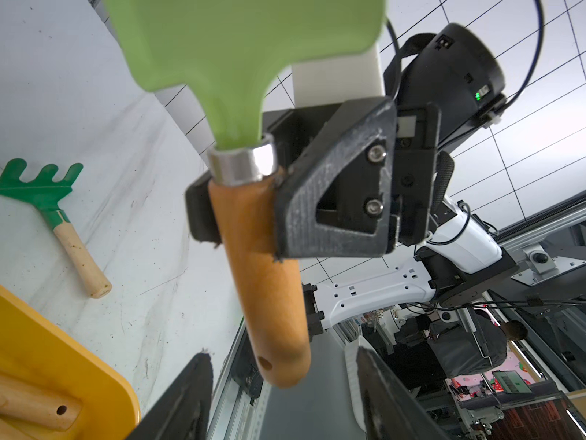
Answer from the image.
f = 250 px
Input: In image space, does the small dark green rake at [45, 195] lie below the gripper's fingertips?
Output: no
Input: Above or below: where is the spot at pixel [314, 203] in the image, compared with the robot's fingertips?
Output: above
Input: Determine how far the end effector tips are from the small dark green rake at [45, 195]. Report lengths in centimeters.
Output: 33.1
